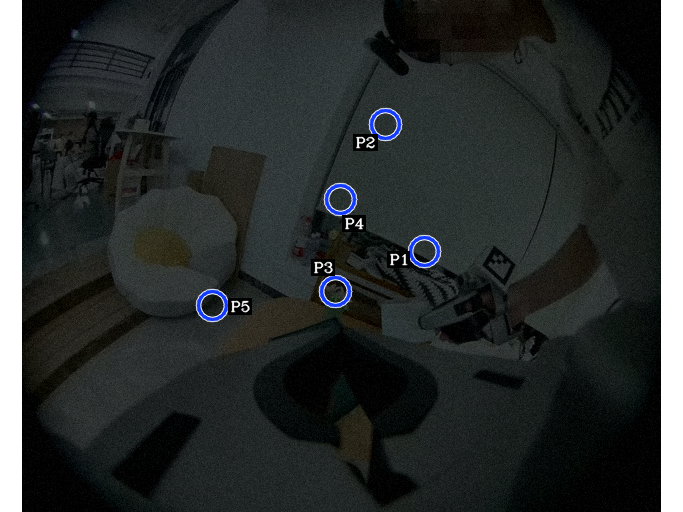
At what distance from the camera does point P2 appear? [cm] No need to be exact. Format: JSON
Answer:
{"result_cm": 81}
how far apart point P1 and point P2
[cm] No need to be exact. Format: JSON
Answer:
{"result_cm": 93}
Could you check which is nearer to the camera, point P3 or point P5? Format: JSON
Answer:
{"result": "point P3"}
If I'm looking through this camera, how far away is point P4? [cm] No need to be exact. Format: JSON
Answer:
{"result_cm": 103}
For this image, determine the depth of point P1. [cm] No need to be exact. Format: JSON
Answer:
{"result_cm": 102}
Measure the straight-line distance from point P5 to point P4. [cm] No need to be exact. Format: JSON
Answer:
{"result_cm": 119}
